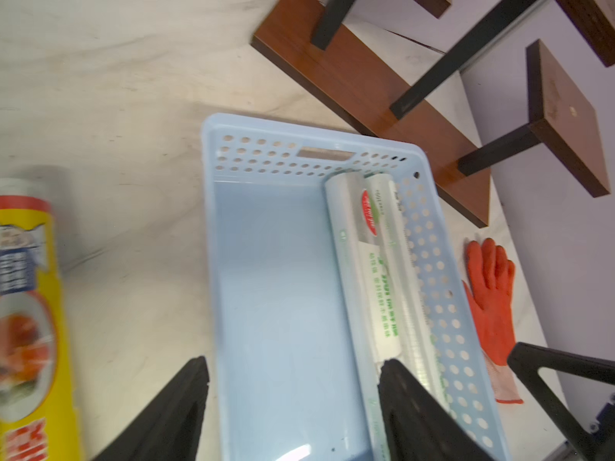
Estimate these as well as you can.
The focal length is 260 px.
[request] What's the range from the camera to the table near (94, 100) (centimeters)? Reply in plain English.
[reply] From the viewpoint of this photo, the table near (94, 100) is 23.8 centimeters away.
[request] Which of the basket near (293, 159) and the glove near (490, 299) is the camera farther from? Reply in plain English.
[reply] Comparing the basket near (293, 159) with the glove near (490, 299), the object at greater depth is the glove.
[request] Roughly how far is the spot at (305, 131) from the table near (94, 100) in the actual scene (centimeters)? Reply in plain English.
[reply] Measured in 3D, the distance from the spot at (305, 131) to the table near (94, 100) is 20.3 centimeters.
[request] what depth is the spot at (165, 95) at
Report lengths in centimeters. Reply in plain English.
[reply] Relative to the camera, the spot at (165, 95) sits at a depth of 27.0 centimeters.
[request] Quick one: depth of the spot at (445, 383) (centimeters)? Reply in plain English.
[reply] The spot at (445, 383) has a depth from the camera of 29.1 centimeters.
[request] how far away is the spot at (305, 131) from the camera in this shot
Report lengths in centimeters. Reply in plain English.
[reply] The distance between the camera and the spot at (305, 131) comes out to 23.4 centimeters.
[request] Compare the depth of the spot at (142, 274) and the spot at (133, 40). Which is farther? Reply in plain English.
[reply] Of the spot at (142, 274) and the spot at (133, 40), the more distant from the viewpoint is the spot at (133, 40).
